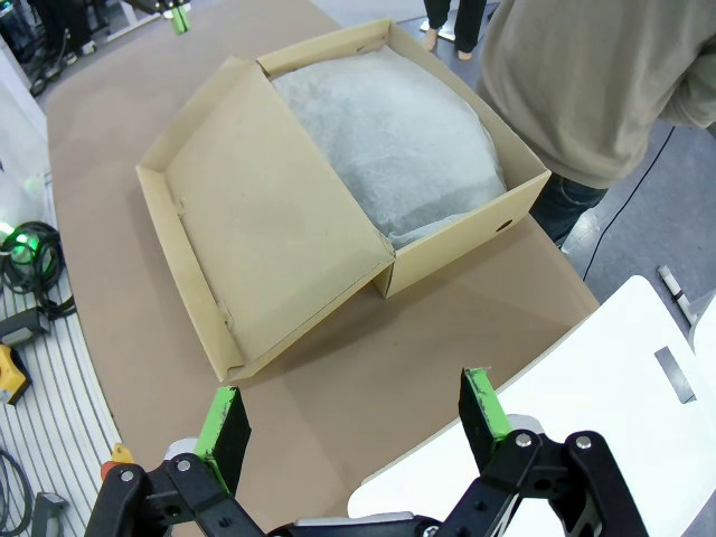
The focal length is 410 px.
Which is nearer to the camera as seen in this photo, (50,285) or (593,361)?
(593,361)

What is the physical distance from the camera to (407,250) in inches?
14.06

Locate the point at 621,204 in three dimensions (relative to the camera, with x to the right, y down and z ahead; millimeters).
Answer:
(936, -268, 1187)

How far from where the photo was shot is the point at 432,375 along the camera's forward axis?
414mm

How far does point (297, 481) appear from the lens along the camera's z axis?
379 mm

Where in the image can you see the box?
[269, 236]

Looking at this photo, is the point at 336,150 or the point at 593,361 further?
the point at 336,150

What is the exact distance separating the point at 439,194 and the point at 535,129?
230 mm

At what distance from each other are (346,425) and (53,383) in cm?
55.9

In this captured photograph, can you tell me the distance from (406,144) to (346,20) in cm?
165.9

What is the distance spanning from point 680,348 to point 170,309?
0.57m

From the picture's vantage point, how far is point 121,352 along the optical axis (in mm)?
473

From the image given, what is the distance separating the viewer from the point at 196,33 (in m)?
0.74

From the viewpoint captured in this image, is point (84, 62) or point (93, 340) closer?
point (93, 340)

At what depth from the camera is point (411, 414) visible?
40.0cm

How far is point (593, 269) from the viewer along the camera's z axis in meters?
1.12

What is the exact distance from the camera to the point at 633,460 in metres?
0.29

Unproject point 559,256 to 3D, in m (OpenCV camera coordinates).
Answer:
(0.251, -0.030, 0.449)
